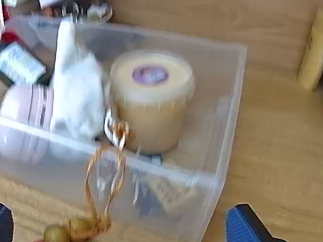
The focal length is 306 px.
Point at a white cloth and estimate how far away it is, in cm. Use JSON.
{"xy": [75, 92], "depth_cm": 20.8}
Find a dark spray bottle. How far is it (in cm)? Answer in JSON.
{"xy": [11, 60], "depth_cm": 26.2}
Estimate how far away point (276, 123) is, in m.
0.292
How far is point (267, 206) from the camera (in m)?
0.219
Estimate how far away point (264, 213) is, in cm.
21.4
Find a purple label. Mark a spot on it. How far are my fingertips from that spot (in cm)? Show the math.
Where the fingertips would meet: at (120, 213), depth ≈ 12.9 cm
Purple label: at (151, 74), depth ≈ 23.8 cm
Forward = object depth - fingertip depth = 23.8 - 12.9 = 10.9 cm
Right of the fingertips ≈ 2.5 cm
Down from the fingertips ≈ -7.9 cm
Total distance = sqrt(forward^2 + right^2 + down^2) = sqrt(10.9^2 + 2.5^2 + (-7.9)^2) = 13.7 cm
